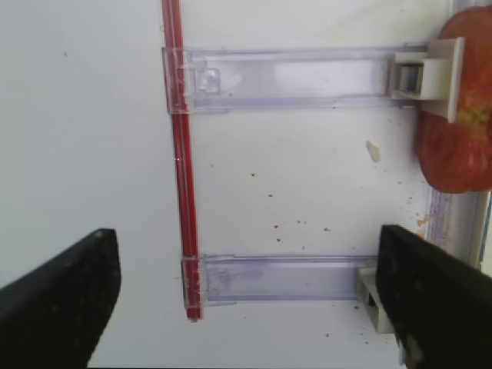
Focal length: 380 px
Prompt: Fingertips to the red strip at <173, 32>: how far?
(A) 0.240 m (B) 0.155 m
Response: B

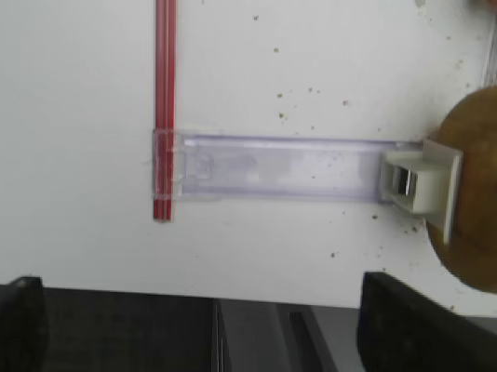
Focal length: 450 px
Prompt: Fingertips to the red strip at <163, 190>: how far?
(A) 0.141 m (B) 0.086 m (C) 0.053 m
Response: A

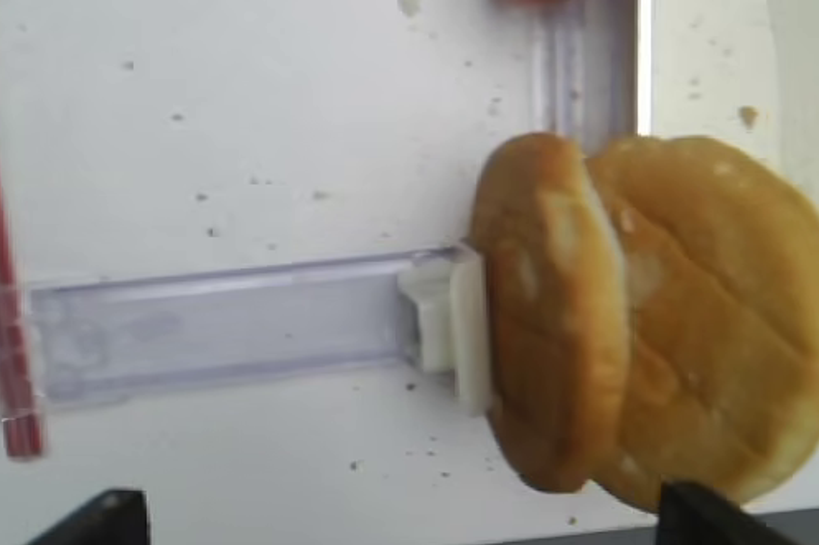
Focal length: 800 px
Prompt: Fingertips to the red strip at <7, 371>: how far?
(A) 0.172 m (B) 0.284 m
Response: A

